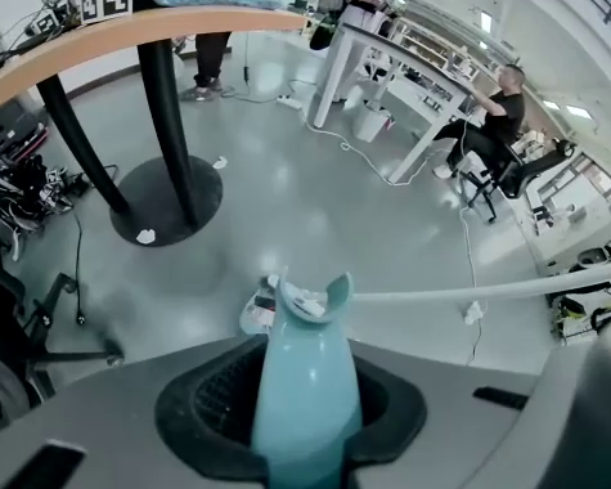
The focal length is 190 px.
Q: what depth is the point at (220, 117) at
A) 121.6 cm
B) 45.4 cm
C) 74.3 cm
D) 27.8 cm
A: A)
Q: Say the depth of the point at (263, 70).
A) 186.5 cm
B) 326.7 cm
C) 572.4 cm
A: A)
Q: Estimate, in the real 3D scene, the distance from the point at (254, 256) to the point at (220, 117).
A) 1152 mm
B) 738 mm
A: A)
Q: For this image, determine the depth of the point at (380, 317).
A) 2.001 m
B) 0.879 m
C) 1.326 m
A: B)
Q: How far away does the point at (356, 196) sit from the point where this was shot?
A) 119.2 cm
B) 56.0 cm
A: A)
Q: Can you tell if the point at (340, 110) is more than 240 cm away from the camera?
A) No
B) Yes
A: A)
